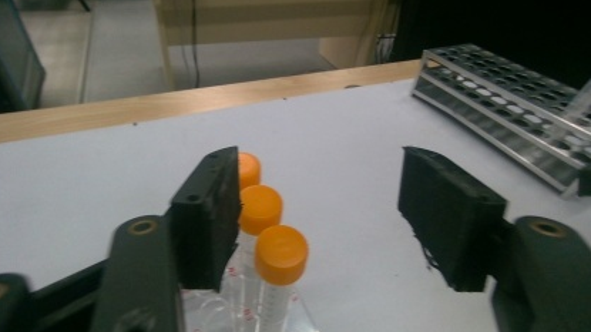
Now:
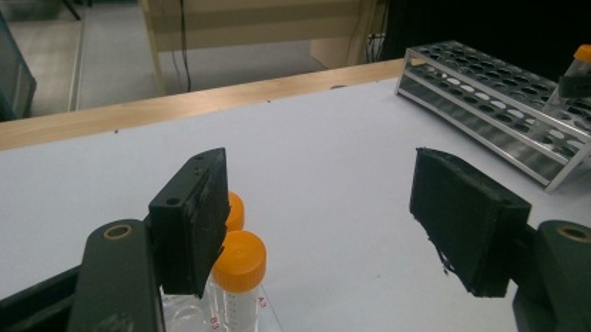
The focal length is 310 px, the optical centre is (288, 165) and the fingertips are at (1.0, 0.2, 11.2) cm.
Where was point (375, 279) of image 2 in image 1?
[393, 278]
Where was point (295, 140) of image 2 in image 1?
[311, 138]
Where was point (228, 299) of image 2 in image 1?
[266, 292]
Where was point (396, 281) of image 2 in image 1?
[413, 280]
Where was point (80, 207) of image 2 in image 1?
[101, 198]
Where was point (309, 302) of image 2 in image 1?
[331, 298]
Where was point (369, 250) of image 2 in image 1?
[386, 249]
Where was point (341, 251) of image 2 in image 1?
[359, 249]
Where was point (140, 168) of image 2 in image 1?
[159, 161]
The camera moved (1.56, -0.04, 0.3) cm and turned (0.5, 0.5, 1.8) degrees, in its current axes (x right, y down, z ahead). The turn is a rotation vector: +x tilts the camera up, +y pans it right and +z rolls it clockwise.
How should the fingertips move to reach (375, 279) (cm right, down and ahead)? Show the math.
In image 1: (393, 278)
Lens distortion: small
Without the rotation = (393, 278) rotated by (-0.5, -0.5, -1.8) degrees = (394, 277)
Parallax in x = 394 − 375 = 19 px
Pixels from centre = 394 − 288 = 106 px
Depth = (focal length × move right − pixels from centre × move ahead) / parallax = (310 × 1.56 − 106 × 0.3) / 19 = (483.6 − 31.8) / 19 = 451.8 / 19 = 23.8 cm
Right of the camera = (x − centre x) × depth / focal length = (375 − 288) × 23.8 / 310 = 6.7 cm
Down from the camera = (y − centre y) × depth / focal length = (279 − 165) × 23.8 / 310 = 8.8 cm
From the fingertips = (right, down, depth) − fingertips = (6.7, 8.8, 23.8) − (1.0, 0.2, 11.2) = (5.7, 8.6, 12.6) cm
Between the fingers? no
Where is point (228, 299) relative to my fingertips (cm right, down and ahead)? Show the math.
In image 1: (266, 292)
Lens distortion: small
Without the rotation = (266, 292) rotated by (-0.5, -0.5, -1.8) degrees = (267, 296)
Parallax in x = 267 − 228 = 39 px
Pixels from centre = 267 − 288 = -21 px
Depth = (focal length × move right − pixels from centre × move ahead) / parallax = (310 × 1.56 − (-21) × 0.3) / 39 = (483.6 − (-6.3)) / 39 = 489.9 / 39 = 12.6 cm
Right of the camera = (x − centre x) × depth / focal length = (228 − 288) × 12.6 / 310 = -2.4 cm
Down from the camera = (y − centre y) × depth / focal length = (299 − 165) × 12.6 / 310 = 5.4 cm
From the fingertips = (right, down, depth) − fingertips = (-2.4, 5.4, 12.6) − (1.0, 0.2, 11.2) = (-3.4, 5.2, 1.4) cm
Between the fingers? no
